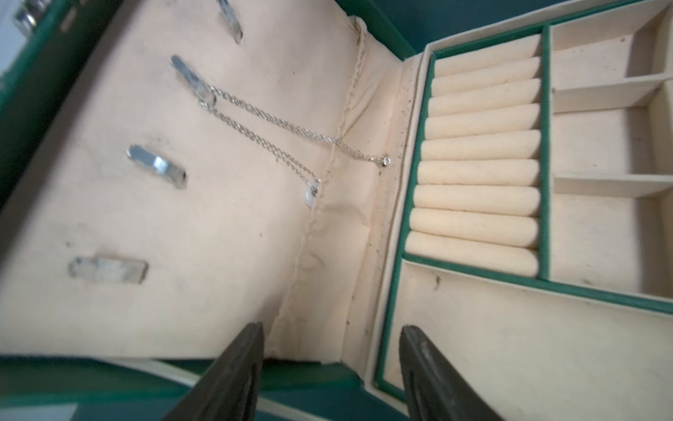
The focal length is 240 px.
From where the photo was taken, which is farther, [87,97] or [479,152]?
[479,152]

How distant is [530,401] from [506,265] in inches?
2.13

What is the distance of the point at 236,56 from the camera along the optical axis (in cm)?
11.6

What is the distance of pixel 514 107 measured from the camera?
14.1 cm

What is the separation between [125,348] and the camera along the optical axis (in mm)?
85

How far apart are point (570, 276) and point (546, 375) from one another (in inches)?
1.66

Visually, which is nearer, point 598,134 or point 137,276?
point 137,276

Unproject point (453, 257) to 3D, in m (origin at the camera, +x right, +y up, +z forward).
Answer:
(0.065, -0.024, 0.133)

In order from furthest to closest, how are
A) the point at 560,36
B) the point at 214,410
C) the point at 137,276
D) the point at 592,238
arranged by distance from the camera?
the point at 560,36 → the point at 592,238 → the point at 137,276 → the point at 214,410

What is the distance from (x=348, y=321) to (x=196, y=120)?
135 mm

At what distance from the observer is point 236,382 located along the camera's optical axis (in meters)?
0.078

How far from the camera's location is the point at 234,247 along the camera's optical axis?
0.115m

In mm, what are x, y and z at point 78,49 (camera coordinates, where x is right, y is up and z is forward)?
(-95, 55, 84)

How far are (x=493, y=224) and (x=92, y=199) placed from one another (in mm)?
178

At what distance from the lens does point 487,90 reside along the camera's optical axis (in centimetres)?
15.3

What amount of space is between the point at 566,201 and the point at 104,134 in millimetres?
205

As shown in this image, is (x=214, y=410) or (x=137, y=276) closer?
(x=214, y=410)

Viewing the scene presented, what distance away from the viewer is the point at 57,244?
0.076m

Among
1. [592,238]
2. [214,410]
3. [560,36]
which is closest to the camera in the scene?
[214,410]

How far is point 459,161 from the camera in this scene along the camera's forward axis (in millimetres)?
147

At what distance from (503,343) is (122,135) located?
18.7cm

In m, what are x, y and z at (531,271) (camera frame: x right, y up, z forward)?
(0.093, -0.027, 0.114)

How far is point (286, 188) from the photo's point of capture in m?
0.132
